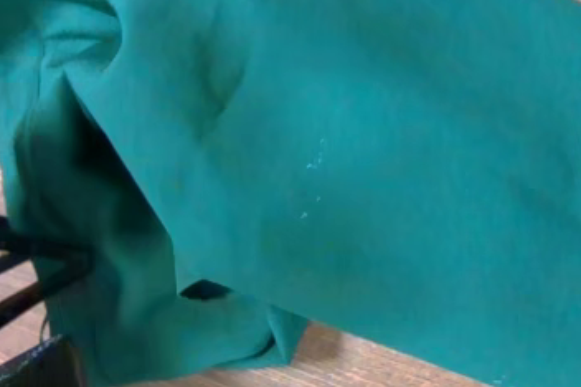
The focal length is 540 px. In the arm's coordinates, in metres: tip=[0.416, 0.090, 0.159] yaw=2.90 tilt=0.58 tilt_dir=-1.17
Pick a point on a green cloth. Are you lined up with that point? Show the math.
Green cloth: at (329, 121)
Where the gripper would land: (482, 255)
Gap right in the image ~ -0.069 m
Gap up in the image ~ 0.060 m
Image right, in the arm's axes = (cos(yaw), sin(yaw)) = (cos(2.90), sin(2.90)) = (-0.971, 0.239)
Image up, in the arm's axes = (-sin(yaw), cos(yaw)) = (-0.239, -0.971)
Move = gap right * image right + gap up * image up = -0.069 * (-0.971, 0.239) + 0.060 * (-0.239, -0.971) = (0.053, -0.075) m
Goal = tip + move = (0.416, 0.090) + (0.053, -0.075) = (0.469, 0.015) m
Distance to move = sqrt(0.053**2 + (-0.075)**2) = 0.092 m
Lined up (within 0.02 m)? 0.092 >= 0.02, so no
